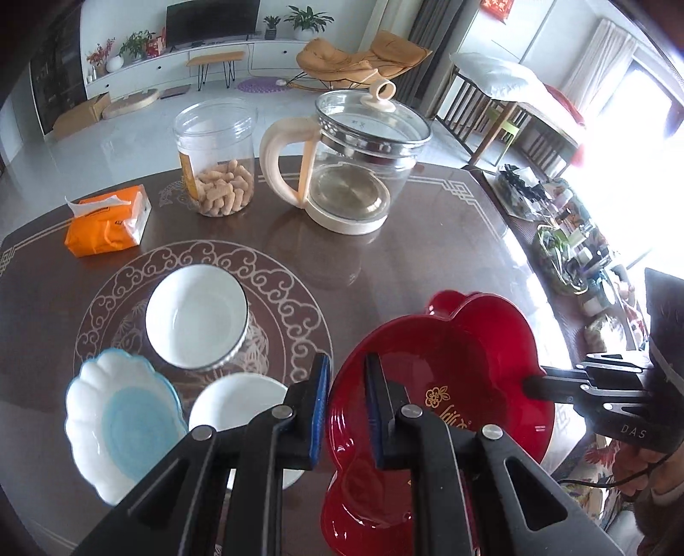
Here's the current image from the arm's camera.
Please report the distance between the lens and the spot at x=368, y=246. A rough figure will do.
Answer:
Approximately 39 centimeters.
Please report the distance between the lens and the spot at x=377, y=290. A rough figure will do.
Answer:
Approximately 36 centimeters.
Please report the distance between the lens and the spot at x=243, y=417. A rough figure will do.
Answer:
Approximately 23 centimeters.
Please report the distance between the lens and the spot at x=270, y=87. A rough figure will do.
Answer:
Approximately 163 centimeters.
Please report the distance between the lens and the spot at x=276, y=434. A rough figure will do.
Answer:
Approximately 7 centimeters.
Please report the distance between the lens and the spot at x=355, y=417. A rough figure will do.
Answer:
Approximately 15 centimeters.
